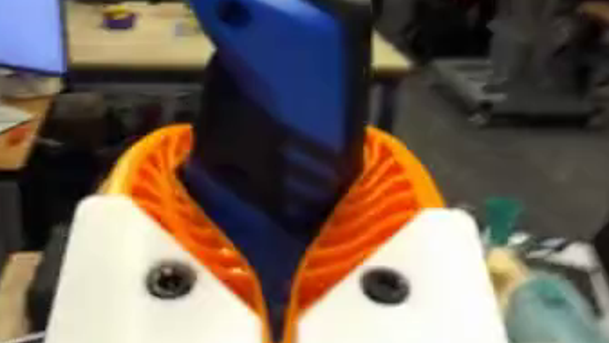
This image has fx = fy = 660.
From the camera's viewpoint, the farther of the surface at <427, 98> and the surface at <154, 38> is the surface at <427, 98>.
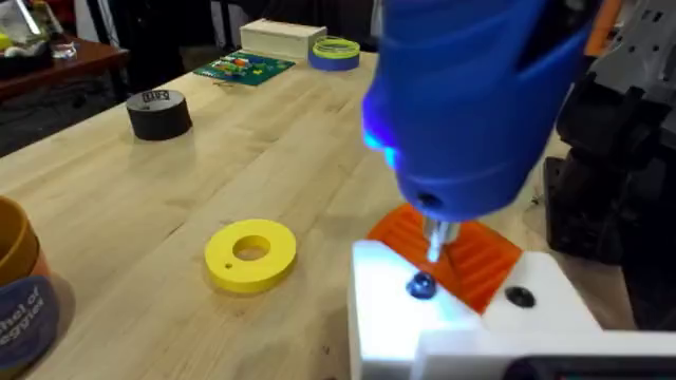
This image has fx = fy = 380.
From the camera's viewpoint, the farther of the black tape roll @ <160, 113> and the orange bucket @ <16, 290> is the black tape roll.
